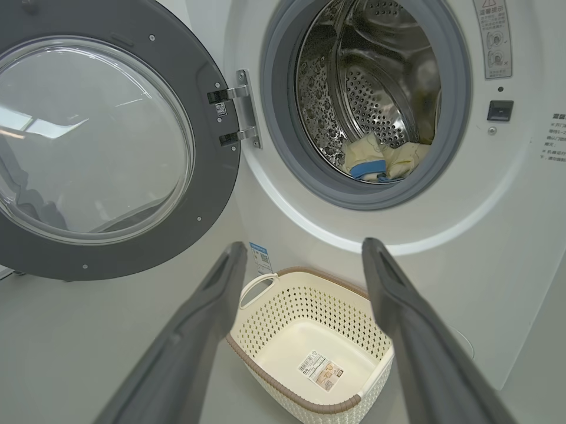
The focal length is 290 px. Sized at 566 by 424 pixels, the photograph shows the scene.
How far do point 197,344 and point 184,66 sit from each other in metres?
0.463

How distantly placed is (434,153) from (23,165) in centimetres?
52.3

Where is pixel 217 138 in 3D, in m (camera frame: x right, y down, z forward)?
(-0.111, -0.127, 0.511)

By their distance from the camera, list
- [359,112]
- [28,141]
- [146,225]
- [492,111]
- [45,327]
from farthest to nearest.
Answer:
[45,327] → [359,112] → [146,225] → [28,141] → [492,111]

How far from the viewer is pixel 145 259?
0.548m

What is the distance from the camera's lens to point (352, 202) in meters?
0.479

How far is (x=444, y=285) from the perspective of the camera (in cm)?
41.0

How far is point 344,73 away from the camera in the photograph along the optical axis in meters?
0.662

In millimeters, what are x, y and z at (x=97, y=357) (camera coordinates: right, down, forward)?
(-422, 332, 695)

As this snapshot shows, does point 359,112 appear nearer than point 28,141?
No

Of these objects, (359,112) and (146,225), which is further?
(359,112)

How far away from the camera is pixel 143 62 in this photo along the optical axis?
41.1cm

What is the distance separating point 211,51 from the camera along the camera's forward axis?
48.6 centimetres

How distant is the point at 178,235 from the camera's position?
0.554 meters

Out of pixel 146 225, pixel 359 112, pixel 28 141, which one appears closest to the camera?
pixel 28 141

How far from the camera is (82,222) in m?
0.461

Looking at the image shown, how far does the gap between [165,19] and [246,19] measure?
0.383ft

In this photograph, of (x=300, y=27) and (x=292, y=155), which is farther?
(x=292, y=155)

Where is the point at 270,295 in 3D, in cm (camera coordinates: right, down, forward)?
(-2.3, 17.3, 61.6)

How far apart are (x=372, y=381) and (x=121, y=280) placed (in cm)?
83.0

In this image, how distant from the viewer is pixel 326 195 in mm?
509

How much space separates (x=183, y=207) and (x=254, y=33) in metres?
0.307

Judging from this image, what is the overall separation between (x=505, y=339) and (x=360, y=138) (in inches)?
17.13
